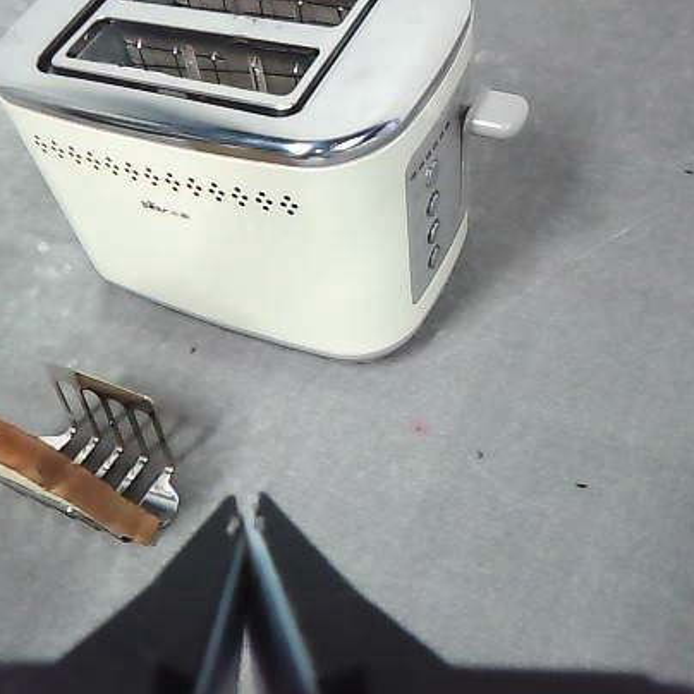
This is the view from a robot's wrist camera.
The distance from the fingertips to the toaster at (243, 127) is 26 centimeters.
